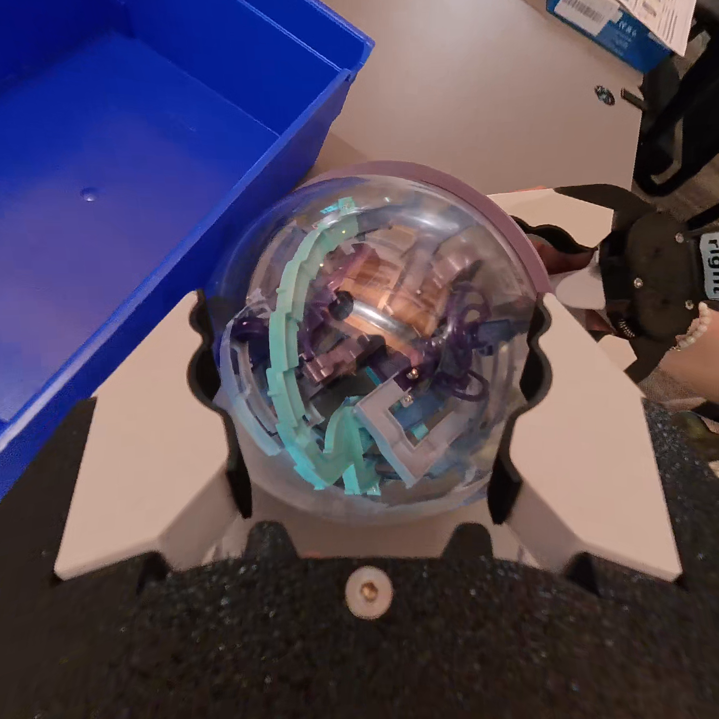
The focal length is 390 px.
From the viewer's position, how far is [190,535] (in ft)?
0.219

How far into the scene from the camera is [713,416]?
17.90 inches

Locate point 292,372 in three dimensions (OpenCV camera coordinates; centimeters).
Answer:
(-2.2, 0.3, 12.9)

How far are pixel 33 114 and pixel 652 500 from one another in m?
0.369

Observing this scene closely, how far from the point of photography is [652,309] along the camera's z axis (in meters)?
0.218

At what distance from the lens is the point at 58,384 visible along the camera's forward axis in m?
0.130

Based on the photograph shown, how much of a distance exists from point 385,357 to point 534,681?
0.321 feet

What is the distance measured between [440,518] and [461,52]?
0.489 meters

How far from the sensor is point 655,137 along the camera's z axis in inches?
32.69

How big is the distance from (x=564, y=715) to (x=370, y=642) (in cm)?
2.1

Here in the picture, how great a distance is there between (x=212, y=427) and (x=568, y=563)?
6.7 centimetres

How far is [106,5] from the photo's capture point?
0.879ft

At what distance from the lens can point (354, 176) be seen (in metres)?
0.145

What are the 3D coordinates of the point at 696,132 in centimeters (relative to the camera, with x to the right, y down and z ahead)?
(84.8, -57.9, 89.5)

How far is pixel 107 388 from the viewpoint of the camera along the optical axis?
9.0 cm

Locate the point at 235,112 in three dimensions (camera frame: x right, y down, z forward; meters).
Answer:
(-0.098, -0.200, 0.294)

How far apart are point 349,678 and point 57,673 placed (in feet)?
0.114

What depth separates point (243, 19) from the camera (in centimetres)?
23.8
